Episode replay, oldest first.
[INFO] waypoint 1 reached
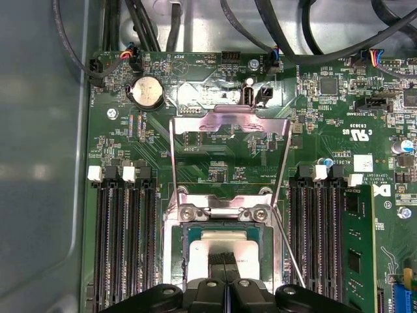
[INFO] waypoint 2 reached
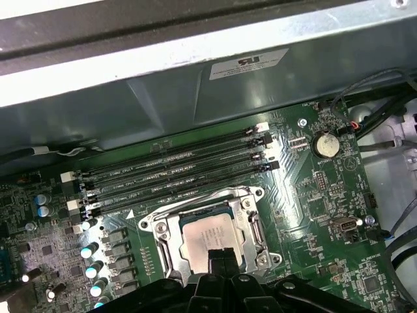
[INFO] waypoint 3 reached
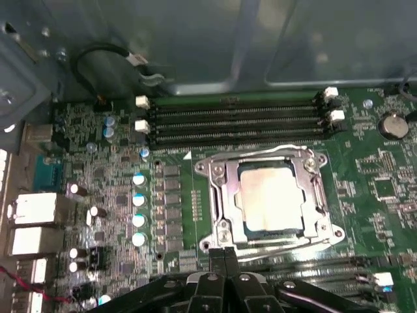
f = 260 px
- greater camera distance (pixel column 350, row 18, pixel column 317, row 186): pixel column 317, row 186
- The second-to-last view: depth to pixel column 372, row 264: 21.7 cm
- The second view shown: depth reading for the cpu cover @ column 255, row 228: 20.3 cm
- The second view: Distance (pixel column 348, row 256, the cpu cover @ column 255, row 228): 8.6 cm
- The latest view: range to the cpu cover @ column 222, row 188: 18.5 cm
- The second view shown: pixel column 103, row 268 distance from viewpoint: 19.7 cm
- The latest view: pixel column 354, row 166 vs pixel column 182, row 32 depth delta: 4.4 cm
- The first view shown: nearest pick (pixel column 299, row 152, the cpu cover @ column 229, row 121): the cpu cover @ column 229, row 121
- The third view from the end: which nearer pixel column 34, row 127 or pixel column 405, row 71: pixel column 34, row 127
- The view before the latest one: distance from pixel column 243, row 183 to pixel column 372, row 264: 13.1 cm
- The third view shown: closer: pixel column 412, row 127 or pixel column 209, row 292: pixel column 209, row 292
